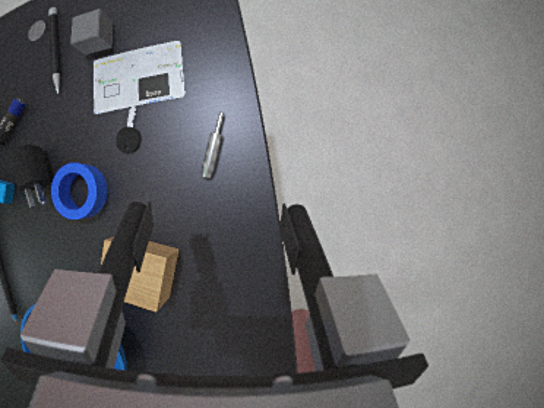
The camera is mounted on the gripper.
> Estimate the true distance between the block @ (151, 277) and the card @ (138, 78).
6.6 inches.
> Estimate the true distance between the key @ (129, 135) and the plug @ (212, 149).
2.9 inches.
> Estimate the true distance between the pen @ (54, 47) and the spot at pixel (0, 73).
3.5 inches.
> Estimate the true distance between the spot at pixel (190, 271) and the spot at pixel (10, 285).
8.2 inches.
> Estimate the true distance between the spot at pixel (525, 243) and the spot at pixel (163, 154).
51.8 inches.
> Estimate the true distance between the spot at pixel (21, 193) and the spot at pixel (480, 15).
58.0 inches.
